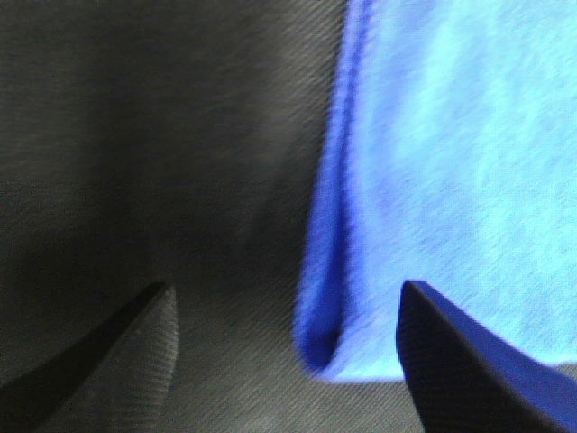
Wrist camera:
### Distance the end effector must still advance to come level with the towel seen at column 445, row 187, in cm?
The forward distance from the fingertips along the gripper's pointing direction to the towel seen at column 445, row 187 is 4.5 centimeters.

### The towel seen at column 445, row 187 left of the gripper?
no

